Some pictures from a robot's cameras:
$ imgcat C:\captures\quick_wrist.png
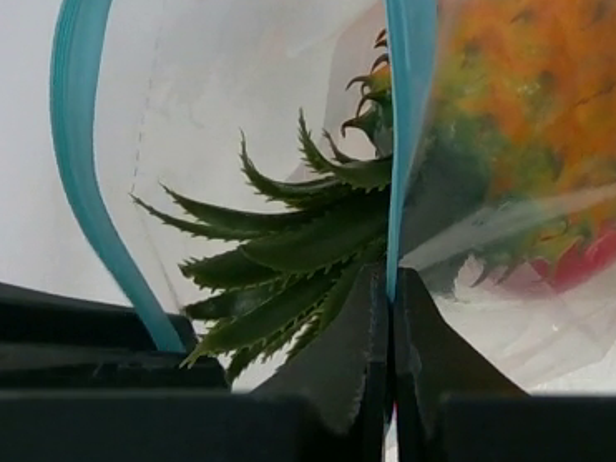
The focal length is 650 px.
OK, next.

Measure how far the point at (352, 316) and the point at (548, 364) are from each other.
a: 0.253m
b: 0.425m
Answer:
a
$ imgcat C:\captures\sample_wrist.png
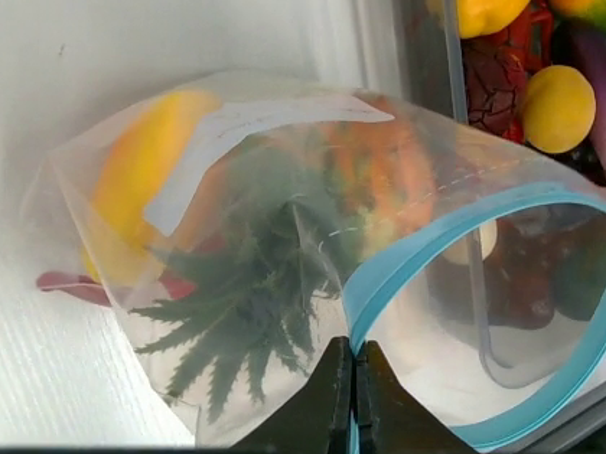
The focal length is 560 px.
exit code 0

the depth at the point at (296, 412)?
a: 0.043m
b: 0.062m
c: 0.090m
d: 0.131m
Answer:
c
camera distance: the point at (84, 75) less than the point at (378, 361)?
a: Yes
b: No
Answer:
b
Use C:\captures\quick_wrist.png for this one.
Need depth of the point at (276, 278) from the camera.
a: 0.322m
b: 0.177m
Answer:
b
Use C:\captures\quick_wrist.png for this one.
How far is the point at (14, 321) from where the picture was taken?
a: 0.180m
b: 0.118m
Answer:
a
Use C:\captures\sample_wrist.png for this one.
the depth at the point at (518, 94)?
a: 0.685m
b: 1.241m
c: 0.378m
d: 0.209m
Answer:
c
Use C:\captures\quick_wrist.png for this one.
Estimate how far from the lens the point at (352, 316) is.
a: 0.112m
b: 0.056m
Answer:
a
